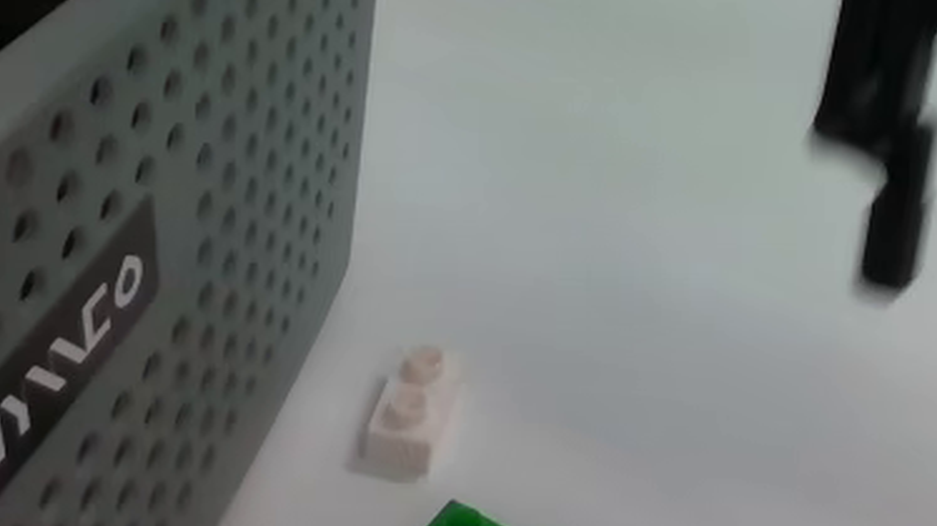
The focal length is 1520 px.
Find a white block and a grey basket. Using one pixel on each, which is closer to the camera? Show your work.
White block: at (409, 427), depth ≈ 35.1 cm
Grey basket: at (46, 289), depth ≈ 21.6 cm
Comparison: 21.6 < 35.1
Answer: grey basket
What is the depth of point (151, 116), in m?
0.235
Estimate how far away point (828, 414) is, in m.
0.382
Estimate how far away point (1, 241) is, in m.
0.202
